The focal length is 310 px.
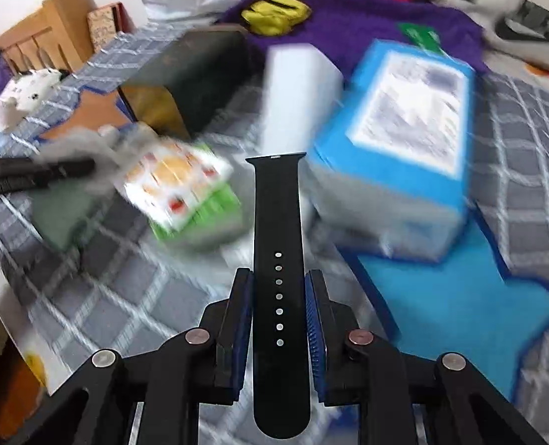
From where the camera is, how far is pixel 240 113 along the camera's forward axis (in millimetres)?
276

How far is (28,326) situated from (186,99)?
0.236 metres

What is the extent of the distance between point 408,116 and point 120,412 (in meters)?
0.195

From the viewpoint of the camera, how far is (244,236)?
7.80 inches

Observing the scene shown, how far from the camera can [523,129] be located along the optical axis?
0.210 meters

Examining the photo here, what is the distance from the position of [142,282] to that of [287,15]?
36.6cm

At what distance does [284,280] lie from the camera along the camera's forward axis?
4.60 inches

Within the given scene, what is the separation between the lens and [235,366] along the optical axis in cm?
7.3

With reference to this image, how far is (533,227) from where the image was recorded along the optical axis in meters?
0.163

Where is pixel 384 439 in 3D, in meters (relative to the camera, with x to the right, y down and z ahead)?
(0.021, 0.042, 0.045)

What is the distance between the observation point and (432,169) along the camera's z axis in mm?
145

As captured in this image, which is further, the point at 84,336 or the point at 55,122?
the point at 55,122

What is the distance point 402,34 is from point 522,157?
0.237m

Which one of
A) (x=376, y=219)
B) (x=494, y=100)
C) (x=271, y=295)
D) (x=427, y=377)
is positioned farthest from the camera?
(x=494, y=100)

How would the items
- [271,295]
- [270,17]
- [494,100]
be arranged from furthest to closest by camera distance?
1. [270,17]
2. [494,100]
3. [271,295]

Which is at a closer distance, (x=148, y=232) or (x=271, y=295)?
(x=271, y=295)

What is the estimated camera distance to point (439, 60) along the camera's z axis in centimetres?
19.4

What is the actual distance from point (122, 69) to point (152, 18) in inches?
7.85

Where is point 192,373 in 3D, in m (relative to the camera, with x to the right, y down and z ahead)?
(-0.020, 0.037, 0.067)

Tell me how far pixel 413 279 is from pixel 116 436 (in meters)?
0.170

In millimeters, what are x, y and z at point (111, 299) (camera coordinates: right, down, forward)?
(-116, 57, 193)

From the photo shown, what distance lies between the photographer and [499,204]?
18.5cm
